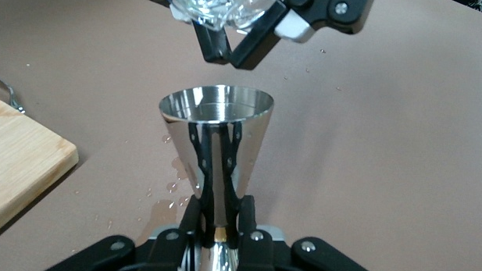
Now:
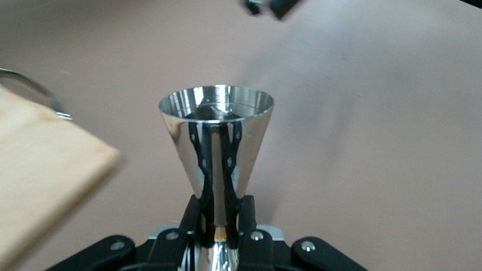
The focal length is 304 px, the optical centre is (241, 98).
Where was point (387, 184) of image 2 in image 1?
[363, 178]
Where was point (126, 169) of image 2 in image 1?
[88, 165]
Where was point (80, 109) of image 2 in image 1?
[42, 103]
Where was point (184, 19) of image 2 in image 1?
[160, 11]
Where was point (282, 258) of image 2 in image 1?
on the gripper
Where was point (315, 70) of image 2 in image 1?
[294, 64]
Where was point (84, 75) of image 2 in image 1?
[49, 68]
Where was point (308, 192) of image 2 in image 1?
[280, 187]
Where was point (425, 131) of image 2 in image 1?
[403, 125]
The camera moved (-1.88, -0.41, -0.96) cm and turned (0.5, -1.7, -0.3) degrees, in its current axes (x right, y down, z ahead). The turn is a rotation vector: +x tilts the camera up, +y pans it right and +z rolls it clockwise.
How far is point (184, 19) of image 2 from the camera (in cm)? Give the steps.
Match in image 1: (160, 11)
Lens distortion: small
Without the rotation = (160, 11) rotated by (-0.5, 1.7, 0.3) degrees = (170, 14)
Disparity in x = 170 − 184 = -14 px
Pixels from centre = 170 − 241 = -71 px
Depth = (focal length × move right − pixels from centre × move ahead) / disparity = (304 × (-1.88) − (-71) × (-0.96)) / (-14) = (-571.52 − 68.16) / (-14) = -639.68 / (-14) = 45.7 cm
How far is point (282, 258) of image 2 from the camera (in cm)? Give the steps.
Match in image 1: it moves with the camera, so can't triangulate
Estimated depth ≈ 11.1 cm
